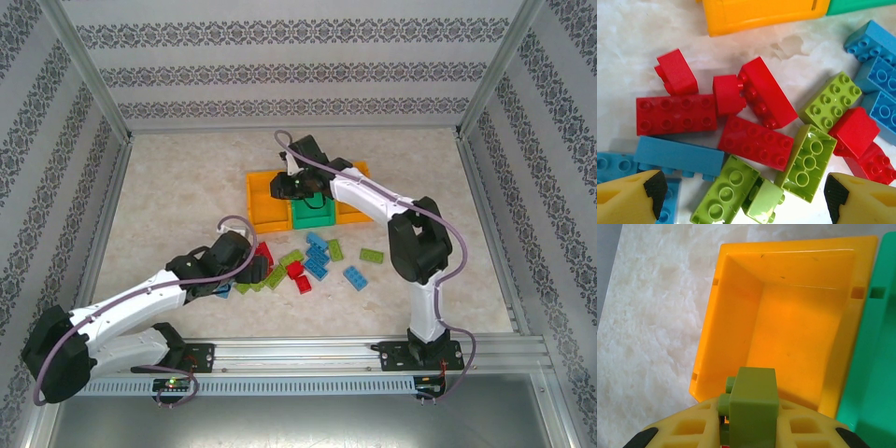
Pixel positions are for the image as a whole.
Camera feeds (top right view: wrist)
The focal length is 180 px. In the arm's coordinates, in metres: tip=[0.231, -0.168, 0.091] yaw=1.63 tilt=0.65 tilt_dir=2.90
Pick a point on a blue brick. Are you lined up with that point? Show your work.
Blue brick: pixel (679, 156)
Going straight down, the gripper lands at: (726, 165)
Gap right in the image ≈ -0.039 m
Gap up in the image ≈ 0.009 m
Image right, in the arm's axes = (cos(yaw), sin(yaw)) = (cos(1.63), sin(1.63)) = (-0.059, 0.998)
Image up, in the arm's axes = (-sin(yaw), cos(yaw)) = (-0.998, -0.059)
Move = gap right × image right + gap up × image up = -0.039 × (-0.059, 0.998) + 0.009 × (-0.998, -0.059) = (-0.007, -0.039) m
New position = tip + move = (0.231, -0.168) + (-0.007, -0.039) = (0.224, -0.207) m
Length of the move = √((-0.007)² + (-0.039)²) = 0.040 m
Lined up (within 0.02 m)? 0.040 ≥ 0.02, so no
